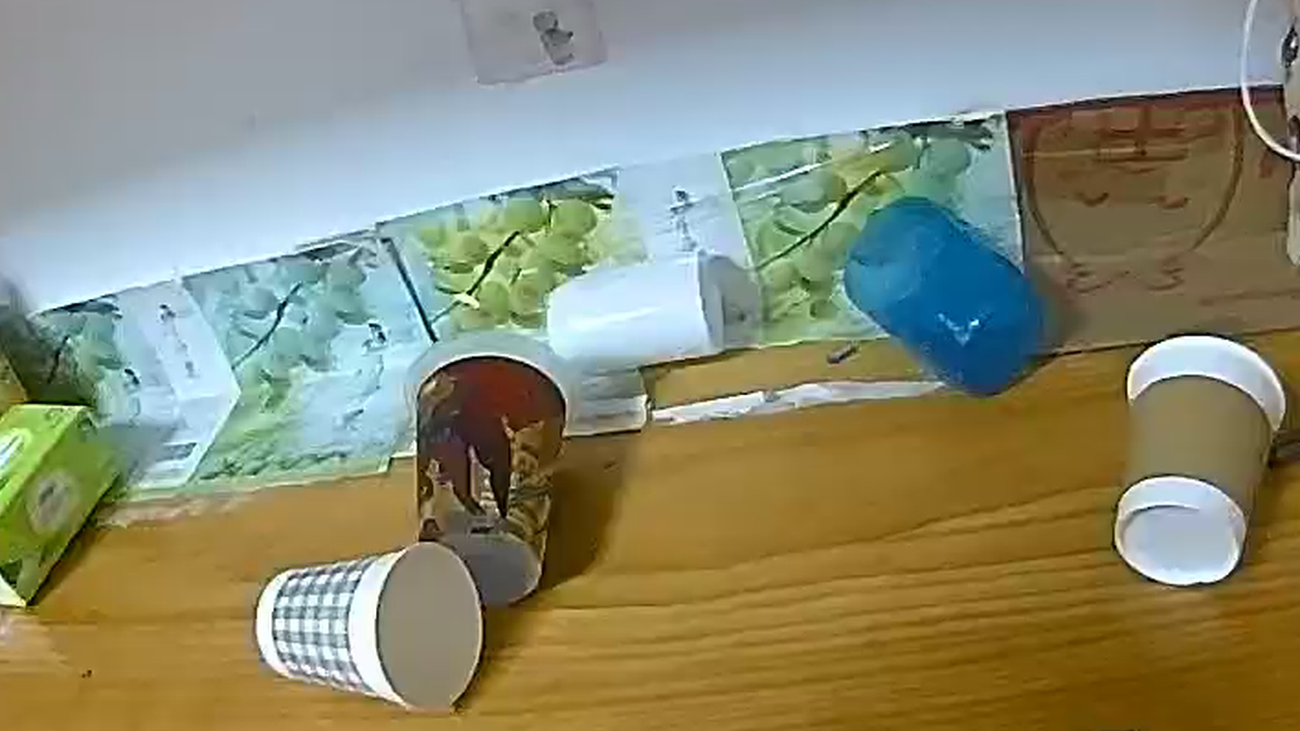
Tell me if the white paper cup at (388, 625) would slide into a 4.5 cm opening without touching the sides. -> No
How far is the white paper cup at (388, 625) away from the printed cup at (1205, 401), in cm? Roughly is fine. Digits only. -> 34
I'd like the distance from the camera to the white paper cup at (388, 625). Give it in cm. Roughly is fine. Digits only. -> 45
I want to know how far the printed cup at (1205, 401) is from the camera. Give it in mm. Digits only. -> 403
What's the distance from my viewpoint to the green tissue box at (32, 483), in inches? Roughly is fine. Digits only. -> 26
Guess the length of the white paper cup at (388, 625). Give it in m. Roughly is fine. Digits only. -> 0.10
